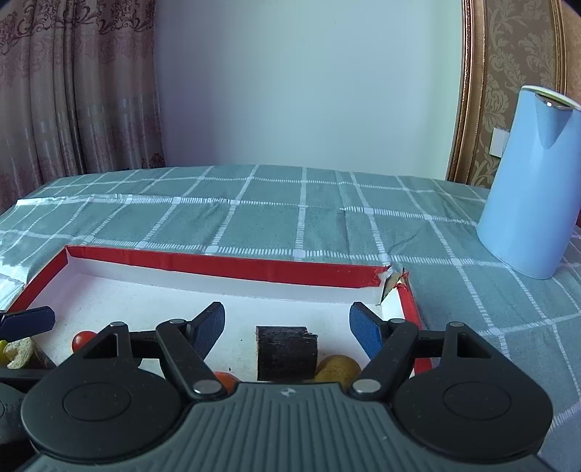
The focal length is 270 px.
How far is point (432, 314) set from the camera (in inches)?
8.10

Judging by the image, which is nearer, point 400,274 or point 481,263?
point 400,274

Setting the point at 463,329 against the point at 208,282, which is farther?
the point at 208,282

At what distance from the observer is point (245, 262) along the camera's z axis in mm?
209

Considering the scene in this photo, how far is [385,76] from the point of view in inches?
29.31

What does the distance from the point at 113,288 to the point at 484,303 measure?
14.26 inches

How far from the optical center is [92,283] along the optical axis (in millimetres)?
221

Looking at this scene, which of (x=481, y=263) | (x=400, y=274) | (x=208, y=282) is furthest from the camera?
(x=481, y=263)

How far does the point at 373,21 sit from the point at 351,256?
0.869m

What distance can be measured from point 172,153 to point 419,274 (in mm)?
1250

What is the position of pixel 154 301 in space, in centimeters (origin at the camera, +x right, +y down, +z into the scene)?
(-11.4, 5.0, 21.0)

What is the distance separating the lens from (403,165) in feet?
2.903

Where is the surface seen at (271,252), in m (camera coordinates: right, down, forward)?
(-0.017, 0.011, 0.278)

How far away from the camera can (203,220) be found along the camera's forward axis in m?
0.333

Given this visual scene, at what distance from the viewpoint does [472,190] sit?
480mm

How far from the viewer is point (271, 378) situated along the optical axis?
0.142 meters

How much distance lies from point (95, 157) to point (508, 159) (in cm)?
118.0

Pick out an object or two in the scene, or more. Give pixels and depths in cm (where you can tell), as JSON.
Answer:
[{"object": "dark brown block", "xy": [286, 352], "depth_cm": 14.3}, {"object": "tall light-blue jug", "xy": [527, 185]}, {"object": "yellow-brown fruit", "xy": [338, 367], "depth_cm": 14.1}]
